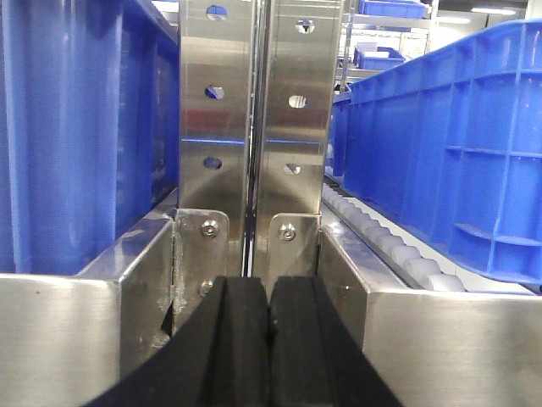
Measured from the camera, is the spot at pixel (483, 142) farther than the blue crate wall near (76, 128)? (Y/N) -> Y
